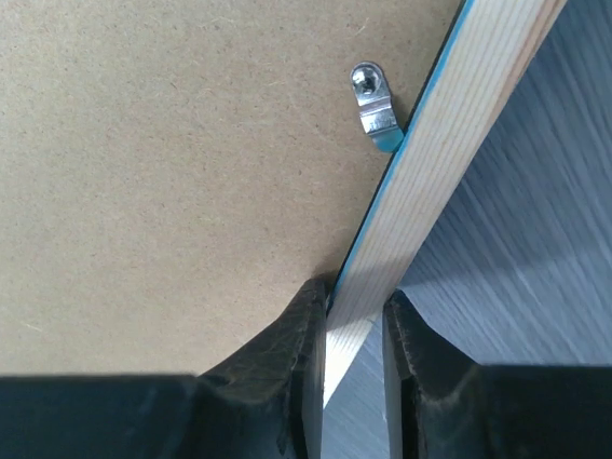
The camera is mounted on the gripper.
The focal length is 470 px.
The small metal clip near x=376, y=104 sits 11.3 centimetres from the camera.
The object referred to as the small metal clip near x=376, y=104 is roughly 2.2 centimetres long.
